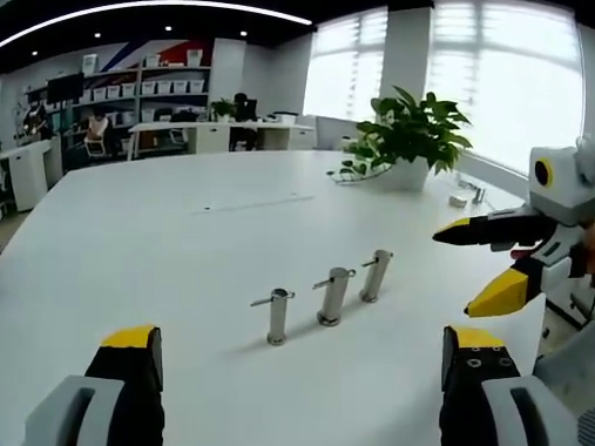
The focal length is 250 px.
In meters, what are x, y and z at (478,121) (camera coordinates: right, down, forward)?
(1.793, -1.001, 1.829)

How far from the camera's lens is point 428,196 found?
783 mm

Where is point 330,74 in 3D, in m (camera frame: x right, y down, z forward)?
(0.577, -2.594, 3.768)

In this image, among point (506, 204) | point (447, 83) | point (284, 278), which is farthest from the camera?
point (447, 83)

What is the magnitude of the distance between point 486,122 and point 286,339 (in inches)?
103.64

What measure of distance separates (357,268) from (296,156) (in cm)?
84.9

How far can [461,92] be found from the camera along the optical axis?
6.207 ft

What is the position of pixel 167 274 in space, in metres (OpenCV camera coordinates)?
(-0.168, 0.066, 0.286)

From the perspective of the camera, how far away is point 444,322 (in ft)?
0.836

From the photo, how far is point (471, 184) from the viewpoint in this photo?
3.578 feet

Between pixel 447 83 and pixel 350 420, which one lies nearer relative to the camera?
pixel 350 420

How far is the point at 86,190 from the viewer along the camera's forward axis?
50.2 cm

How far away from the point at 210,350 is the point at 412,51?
3323 mm

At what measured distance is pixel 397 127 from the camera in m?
0.742

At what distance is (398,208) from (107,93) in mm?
5619

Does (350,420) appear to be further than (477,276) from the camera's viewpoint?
No

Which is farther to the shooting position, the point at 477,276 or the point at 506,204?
the point at 506,204

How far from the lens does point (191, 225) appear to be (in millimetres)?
411

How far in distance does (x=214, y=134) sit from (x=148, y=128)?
2.974 feet

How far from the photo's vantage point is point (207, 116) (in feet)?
12.317

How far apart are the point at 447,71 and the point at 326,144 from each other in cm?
178.2

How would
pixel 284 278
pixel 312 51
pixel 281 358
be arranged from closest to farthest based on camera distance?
1. pixel 281 358
2. pixel 284 278
3. pixel 312 51

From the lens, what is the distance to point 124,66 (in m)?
3.655
